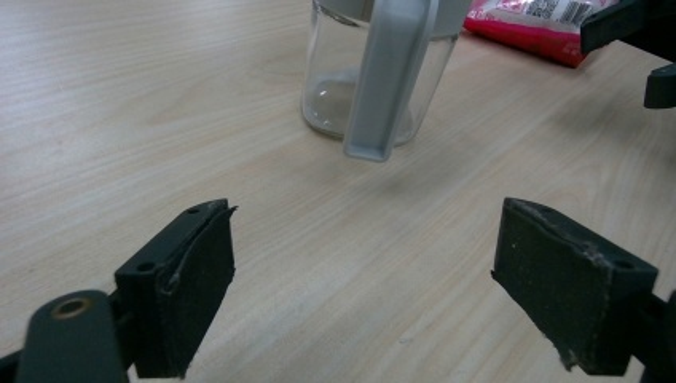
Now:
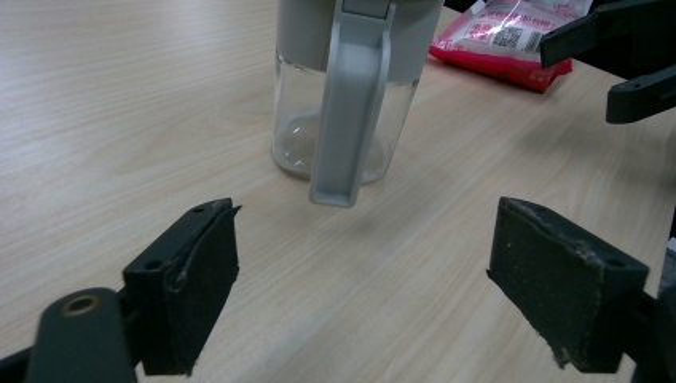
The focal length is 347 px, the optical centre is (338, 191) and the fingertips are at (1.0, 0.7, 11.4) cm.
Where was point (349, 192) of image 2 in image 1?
[384, 147]
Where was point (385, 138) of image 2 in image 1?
[414, 103]
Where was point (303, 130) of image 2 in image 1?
[331, 92]
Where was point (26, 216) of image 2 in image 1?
[63, 159]
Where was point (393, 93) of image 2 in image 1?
[432, 46]
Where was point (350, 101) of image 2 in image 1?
[393, 49]
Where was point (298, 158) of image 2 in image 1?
[327, 118]
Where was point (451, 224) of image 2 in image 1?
[481, 188]
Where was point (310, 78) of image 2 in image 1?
[347, 30]
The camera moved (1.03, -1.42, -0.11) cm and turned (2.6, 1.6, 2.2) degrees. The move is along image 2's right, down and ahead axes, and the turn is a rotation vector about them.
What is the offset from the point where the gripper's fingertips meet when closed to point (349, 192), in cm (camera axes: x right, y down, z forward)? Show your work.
Same point in image 1: (384, 147)
Lens distortion: small
Corrected for the turn = (384, 147) rotated by (-2.6, -1.6, -2.2) degrees = (373, 162)
Shift in y = 162 - 192 = -30 px
Pixels from centre = 162 - 191 = -29 px
Depth = (focal length * move down - pixels from centre * move ahead) / shift = (347 * (-1.42) - (-29) * (-0.11)) / (-30) = (-492.74 - 3.19) / (-30) = -495.93 / (-30) = 16.5 cm
Right of the camera = (x - centre x) * depth / focal length = (349 - 338) * 16.5 / 347 = 0.5 cm
Down from the camera = (y - centre y) * depth / focal length = (192 - 191) * 16.5 / 347 = 0.0 cm
From the fingertips = (right, down, depth) - fingertips = (0.5, 0.0, 16.5) - (1.0, 0.7, 11.4) = (-0.5, -0.7, 5.1) cm
If I closed now, would that point be between the fingertips? no
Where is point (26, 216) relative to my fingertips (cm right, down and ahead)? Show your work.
Same point in image 1: (63, 159)
Lens distortion: small
Corrected for the turn = (63, 159) rotated by (-2.6, -1.6, -2.2) degrees = (47, 185)
Shift in y = 185 - 216 = -31 px
Pixels from centre = 185 - 191 = -6 px
Depth = (focal length * move down - pixels from centre * move ahead) / shift = (347 * (-1.42) - (-6) * (-0.11)) / (-31) = (-492.74 - 0.66) / (-31) = -493.4 / (-31) = 15.9 cm
Right of the camera = (x - centre x) * depth / focal length = (26 - 338) * 15.9 / 347 = -14.3 cm
Down from the camera = (y - centre y) * depth / focal length = (216 - 191) * 15.9 / 347 = 1.1 cm
From the fingertips = (right, down, depth) - fingertips = (-14.3, 1.1, 15.9) - (1.0, 0.7, 11.4) = (-15.3, 0.4, 4.5) cm
If I closed now, would that point be between the fingertips? no
